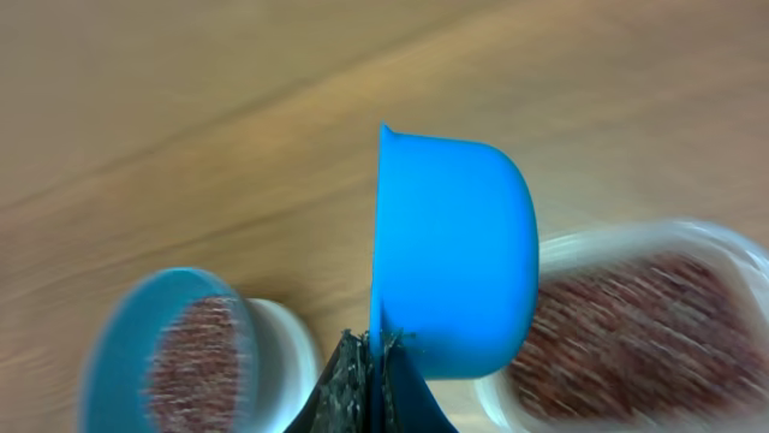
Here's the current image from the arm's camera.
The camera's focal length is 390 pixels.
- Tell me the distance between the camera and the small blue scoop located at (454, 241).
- 10 cm
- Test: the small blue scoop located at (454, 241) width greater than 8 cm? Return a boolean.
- False
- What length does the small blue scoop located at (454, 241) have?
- 7 cm
